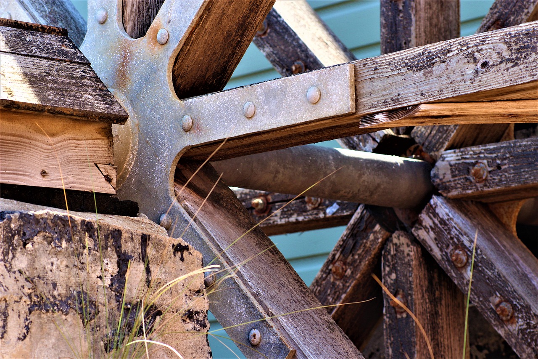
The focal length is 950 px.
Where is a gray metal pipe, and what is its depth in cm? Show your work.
Location: (338, 185)
Edges: (213, 166), (431, 184)
Size in the image = sqrt((431 - 213)**2 + (184 - 166)**2) = 219 px
Real size ~ 50.2 cm
Distance = focal length * real size / size in the image = 950 * 50.2 / 219 = 217.8 cm
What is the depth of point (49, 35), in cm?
180.3
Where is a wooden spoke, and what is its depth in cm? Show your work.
Location: (420, 302)
Edges: (397, 231), (437, 356)
Size in the image = sqrt((437 - 397)**2 + (356 - 231)**2) = 131 px
Real size ~ 32.9 cm
Distance = focal length * real size / size in the image = 950 * 32.9 / 131 = 238.6 cm
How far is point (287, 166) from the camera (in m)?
2.089
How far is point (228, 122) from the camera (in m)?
1.820
